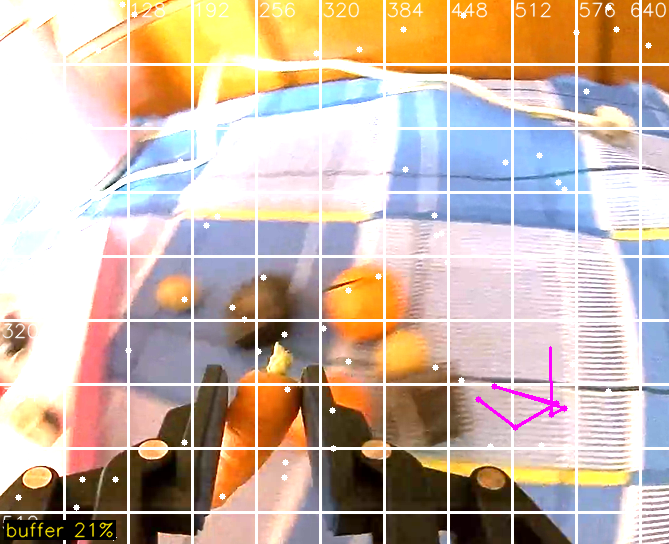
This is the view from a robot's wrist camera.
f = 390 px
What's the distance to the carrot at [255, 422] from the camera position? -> 4.0 inches
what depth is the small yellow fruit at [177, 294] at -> 9.4 inches
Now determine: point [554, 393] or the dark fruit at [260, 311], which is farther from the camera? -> The dark fruit at [260, 311]
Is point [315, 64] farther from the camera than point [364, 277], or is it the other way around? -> Point [315, 64]
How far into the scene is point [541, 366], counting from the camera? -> 7.0 inches
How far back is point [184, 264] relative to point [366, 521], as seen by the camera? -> 8.4 inches
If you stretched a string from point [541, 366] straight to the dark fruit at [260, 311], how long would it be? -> 6.2 inches
